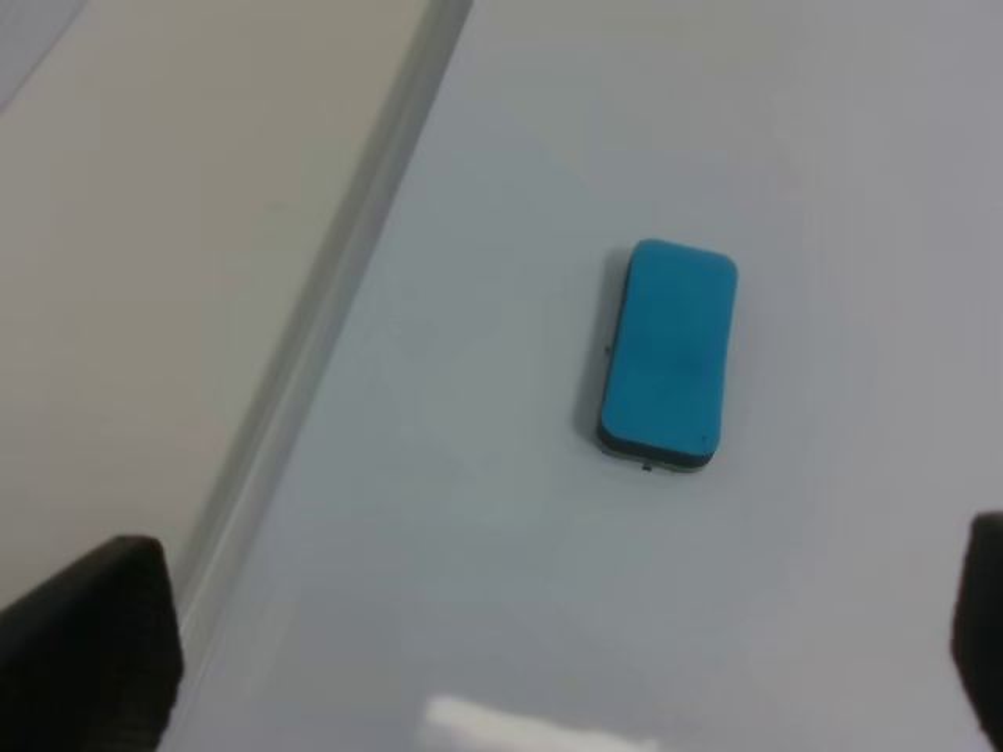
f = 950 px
the eraser at (669, 353) depth estimate - 39.4 centimeters
the eraser at (669, 353) width - 4.7 centimeters
